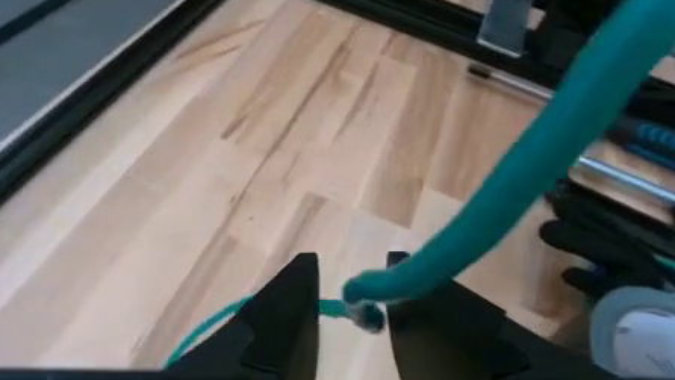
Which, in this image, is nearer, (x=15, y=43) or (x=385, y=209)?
(x=385, y=209)

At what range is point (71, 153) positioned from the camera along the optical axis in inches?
14.27

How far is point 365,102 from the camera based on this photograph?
1.590 feet

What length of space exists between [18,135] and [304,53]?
28.5 centimetres

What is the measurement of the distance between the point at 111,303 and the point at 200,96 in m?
0.211

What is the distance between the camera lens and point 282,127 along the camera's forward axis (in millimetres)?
436

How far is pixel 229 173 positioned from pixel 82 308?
149mm

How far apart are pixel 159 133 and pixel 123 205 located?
0.077 metres

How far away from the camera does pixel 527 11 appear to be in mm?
634

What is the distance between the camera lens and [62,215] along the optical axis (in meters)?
0.328

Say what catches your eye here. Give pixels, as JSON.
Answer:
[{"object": "cord", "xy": [368, 312]}, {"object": "thinner stretch", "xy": [199, 330]}]

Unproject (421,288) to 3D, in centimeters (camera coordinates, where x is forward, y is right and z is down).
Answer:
(7.6, 1.3, 1.5)

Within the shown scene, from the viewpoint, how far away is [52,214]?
1.070 feet

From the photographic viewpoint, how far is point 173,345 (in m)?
0.292

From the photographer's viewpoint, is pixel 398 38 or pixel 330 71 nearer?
pixel 330 71

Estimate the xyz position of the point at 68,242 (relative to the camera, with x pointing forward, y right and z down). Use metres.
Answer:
(0.316, -0.183, 0.036)

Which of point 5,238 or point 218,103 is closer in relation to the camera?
point 5,238

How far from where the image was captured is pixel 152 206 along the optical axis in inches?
13.82
